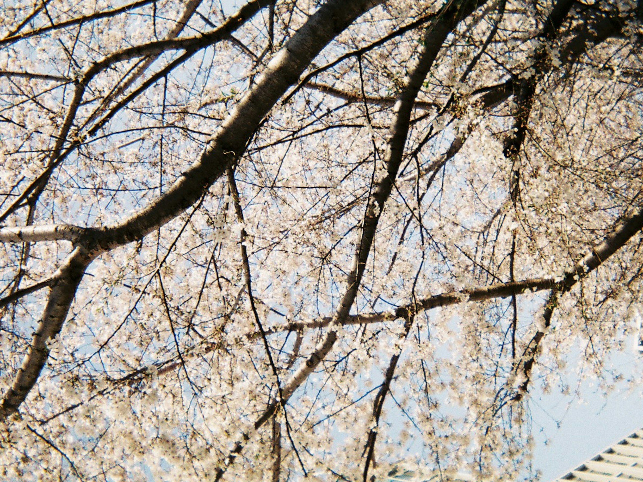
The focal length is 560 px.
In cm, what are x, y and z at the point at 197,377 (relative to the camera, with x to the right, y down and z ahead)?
(-108, 121, 504)

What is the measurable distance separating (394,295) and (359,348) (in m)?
1.04

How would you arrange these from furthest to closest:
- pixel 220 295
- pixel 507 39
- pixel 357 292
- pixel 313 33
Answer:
pixel 220 295 > pixel 507 39 > pixel 357 292 > pixel 313 33

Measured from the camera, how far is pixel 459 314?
6622 mm

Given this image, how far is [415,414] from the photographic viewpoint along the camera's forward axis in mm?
6357

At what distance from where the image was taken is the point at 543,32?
361cm

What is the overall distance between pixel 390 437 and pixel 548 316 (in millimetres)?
3405

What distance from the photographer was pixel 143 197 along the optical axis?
5.47 metres

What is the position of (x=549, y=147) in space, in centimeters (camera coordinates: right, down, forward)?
(213, -87, 502)

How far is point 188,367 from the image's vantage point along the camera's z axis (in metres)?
4.71

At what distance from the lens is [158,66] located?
602 centimetres

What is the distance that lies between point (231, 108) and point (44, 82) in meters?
4.43

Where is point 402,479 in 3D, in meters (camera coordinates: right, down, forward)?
(2.71, 7.90, 18.29)

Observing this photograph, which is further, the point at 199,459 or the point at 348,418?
the point at 348,418

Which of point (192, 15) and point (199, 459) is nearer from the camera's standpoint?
point (199, 459)

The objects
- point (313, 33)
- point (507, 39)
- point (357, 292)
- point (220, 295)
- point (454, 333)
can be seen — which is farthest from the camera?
point (454, 333)

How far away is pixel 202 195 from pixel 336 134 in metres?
4.80

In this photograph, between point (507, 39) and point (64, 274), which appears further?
point (507, 39)

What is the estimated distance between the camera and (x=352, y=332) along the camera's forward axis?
15.8 ft

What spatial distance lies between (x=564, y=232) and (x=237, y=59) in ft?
14.6

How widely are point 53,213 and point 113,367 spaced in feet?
6.14

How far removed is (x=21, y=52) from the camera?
6597 mm

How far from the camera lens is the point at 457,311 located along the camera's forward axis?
647 centimetres
